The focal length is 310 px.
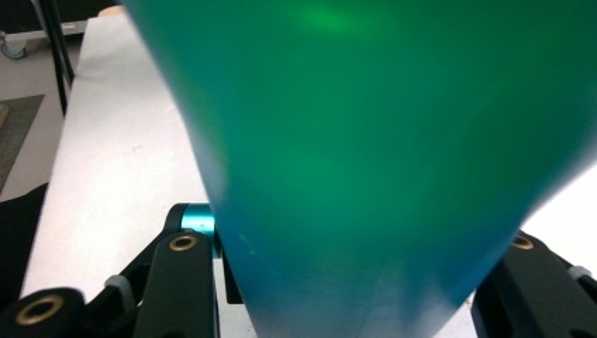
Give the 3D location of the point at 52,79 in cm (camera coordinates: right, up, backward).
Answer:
(-122.0, 44.1, -150.9)

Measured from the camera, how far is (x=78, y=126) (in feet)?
0.853

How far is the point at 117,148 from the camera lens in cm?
24.1

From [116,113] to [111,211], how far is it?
110 mm

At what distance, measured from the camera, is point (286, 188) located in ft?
0.161

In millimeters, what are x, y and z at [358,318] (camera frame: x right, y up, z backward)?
(14, -35, -71)

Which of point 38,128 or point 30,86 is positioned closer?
point 38,128

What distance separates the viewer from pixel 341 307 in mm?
68

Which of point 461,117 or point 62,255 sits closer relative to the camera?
point 461,117

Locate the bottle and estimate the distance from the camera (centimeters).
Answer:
(366,154), 4.3 centimeters

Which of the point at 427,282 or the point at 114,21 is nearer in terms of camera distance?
the point at 427,282

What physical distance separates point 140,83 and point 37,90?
160.0cm

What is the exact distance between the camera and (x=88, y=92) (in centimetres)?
29.2

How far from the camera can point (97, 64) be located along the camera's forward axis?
0.325m

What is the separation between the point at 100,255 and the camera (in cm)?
18.2

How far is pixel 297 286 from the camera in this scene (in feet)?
0.217

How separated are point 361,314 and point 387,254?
23 mm
